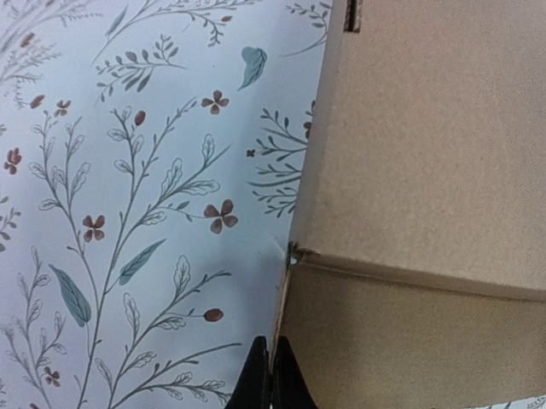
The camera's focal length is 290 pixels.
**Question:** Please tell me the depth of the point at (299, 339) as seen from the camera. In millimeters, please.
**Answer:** 107 millimeters

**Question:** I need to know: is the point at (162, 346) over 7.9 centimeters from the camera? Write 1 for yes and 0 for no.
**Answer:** 1

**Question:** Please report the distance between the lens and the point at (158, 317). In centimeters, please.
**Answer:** 11.3 centimeters

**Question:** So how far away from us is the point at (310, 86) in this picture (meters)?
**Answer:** 0.134 meters

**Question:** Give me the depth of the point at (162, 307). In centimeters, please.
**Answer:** 11.3 centimeters

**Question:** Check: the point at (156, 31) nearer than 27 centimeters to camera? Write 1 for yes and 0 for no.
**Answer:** 1

